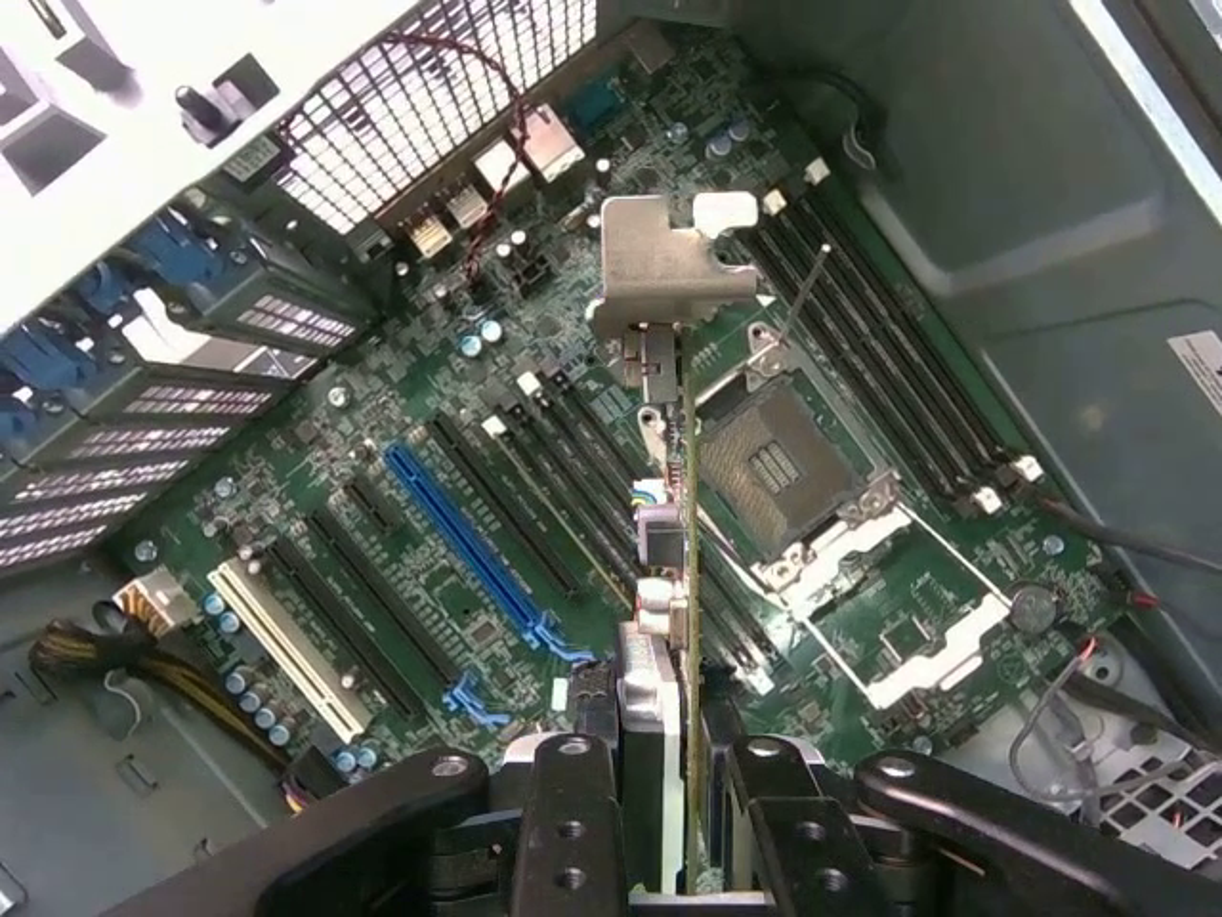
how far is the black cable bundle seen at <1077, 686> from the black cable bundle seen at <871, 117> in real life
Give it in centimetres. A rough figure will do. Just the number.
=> 26
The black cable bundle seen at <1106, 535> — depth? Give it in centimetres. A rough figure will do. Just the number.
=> 27
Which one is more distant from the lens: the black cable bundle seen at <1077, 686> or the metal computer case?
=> black cable bundle
